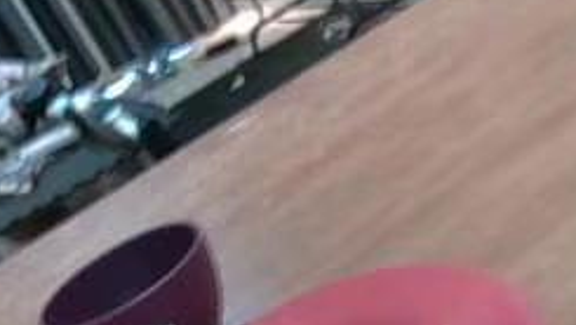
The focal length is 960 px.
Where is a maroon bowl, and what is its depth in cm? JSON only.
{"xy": [137, 300], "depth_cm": 44.8}
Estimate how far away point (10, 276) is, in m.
0.788
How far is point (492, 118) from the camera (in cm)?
63.6
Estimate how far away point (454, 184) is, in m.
0.572
